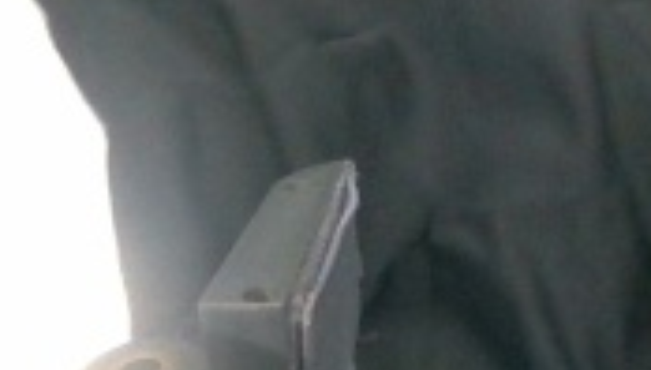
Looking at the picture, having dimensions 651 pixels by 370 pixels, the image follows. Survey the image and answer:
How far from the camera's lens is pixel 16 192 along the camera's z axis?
15.5cm

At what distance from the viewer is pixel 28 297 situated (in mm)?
141

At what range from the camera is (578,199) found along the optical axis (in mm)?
132

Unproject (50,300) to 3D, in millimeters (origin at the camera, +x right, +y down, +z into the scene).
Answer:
(-41, 18, 133)

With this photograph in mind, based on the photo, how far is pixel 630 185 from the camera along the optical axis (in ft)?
0.425

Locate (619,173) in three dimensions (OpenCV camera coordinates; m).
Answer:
(0.050, -0.002, 0.132)

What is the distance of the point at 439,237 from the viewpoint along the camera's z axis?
0.136m

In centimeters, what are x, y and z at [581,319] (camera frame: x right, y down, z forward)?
(3.9, 2.1, 12.0)

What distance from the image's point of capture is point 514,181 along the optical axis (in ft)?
0.452

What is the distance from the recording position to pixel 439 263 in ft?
0.442

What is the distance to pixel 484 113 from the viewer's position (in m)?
0.148

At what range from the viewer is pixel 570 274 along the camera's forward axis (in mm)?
125
